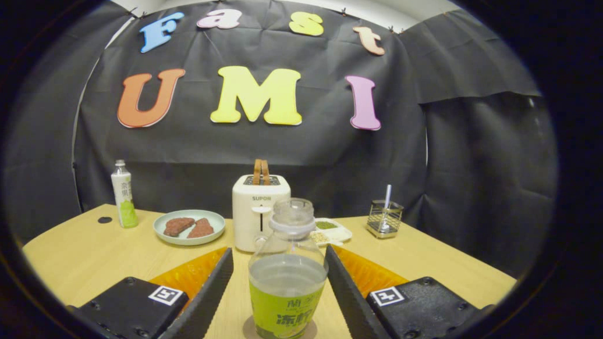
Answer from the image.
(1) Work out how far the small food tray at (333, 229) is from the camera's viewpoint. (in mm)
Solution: Around 498 millimeters
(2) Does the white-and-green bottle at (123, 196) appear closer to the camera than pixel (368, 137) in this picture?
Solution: Yes
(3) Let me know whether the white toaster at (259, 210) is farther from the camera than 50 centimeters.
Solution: No
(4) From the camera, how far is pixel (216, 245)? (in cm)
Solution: Around 35.4 centimeters
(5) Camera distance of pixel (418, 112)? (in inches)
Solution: Around 33.3 inches
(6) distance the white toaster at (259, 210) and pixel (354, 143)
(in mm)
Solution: Around 542 millimeters
